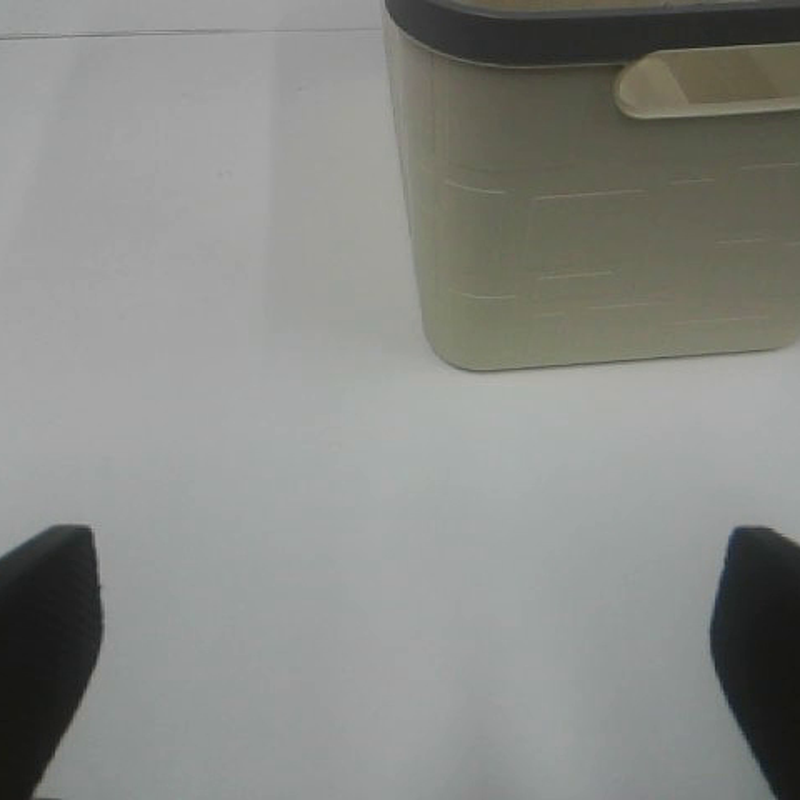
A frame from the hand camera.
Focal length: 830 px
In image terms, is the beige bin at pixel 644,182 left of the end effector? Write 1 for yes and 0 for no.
0
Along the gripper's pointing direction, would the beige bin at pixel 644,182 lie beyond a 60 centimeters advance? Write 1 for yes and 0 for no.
0
